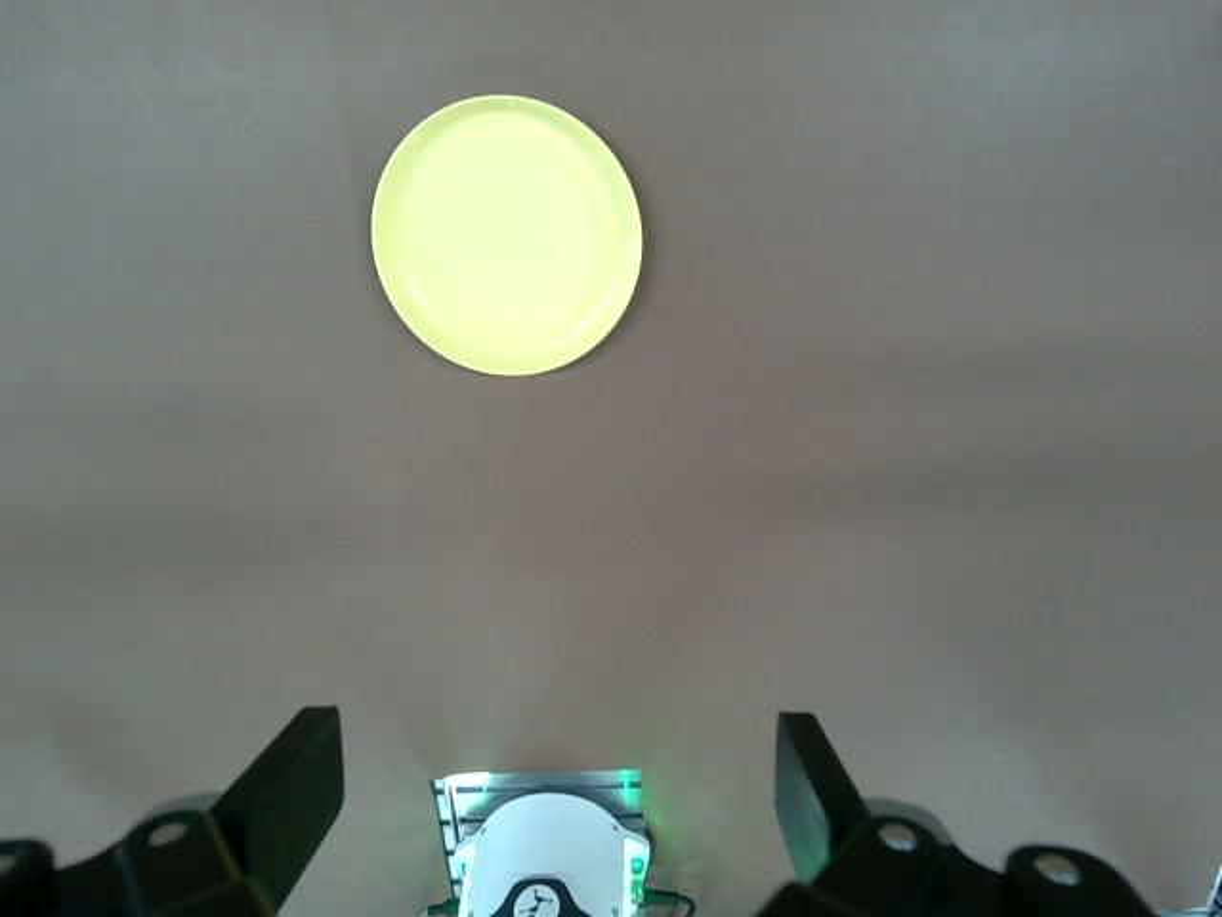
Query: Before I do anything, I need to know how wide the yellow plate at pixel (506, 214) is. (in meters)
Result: 0.184 m
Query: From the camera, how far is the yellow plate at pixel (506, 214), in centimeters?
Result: 51.2 cm
